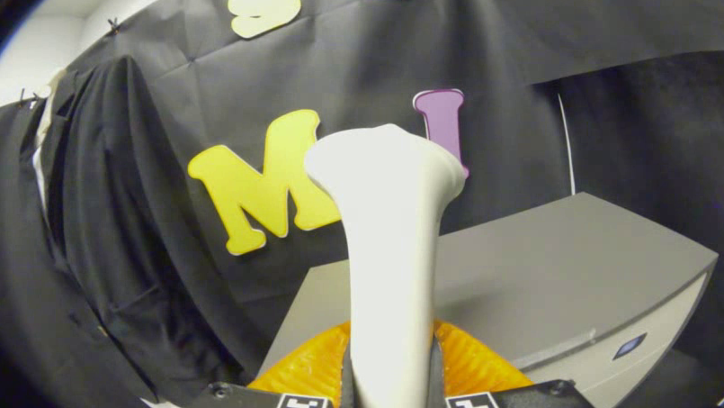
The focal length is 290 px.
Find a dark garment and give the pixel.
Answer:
(117, 237)

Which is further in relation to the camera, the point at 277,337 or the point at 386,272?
the point at 277,337

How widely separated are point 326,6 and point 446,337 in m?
0.828

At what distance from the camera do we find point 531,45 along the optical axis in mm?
497

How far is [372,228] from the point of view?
0.421ft

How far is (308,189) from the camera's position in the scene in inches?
27.12

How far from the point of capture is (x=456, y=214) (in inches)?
29.65

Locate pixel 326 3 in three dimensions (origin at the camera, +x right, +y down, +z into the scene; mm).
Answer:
(-118, -609, 584)

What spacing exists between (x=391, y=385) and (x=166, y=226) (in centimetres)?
32.1

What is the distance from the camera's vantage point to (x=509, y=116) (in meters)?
0.637

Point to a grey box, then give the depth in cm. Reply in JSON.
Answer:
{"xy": [567, 273], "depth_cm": 24.3}

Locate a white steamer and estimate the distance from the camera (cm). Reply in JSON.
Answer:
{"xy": [387, 273], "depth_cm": 11.7}

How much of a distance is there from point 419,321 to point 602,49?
1.942 feet

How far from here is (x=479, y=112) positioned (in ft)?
2.183

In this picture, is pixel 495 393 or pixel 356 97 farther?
pixel 356 97

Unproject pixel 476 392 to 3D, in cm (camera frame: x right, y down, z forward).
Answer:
(3.4, 6.9, 6.7)

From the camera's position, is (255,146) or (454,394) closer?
(454,394)

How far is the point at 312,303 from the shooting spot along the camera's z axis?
36.6 centimetres

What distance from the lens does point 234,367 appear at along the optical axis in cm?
29.8

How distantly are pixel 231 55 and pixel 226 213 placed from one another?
0.476 m
